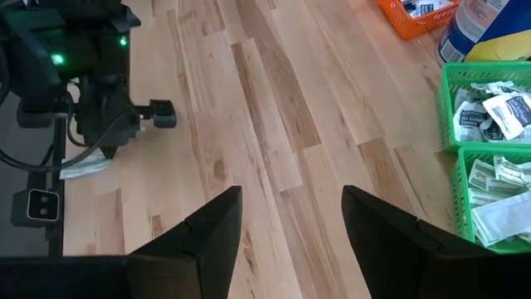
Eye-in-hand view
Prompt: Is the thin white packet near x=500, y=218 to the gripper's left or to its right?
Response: Looks like right.

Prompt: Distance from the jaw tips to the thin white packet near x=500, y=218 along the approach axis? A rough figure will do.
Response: Close to 0.14 metres.

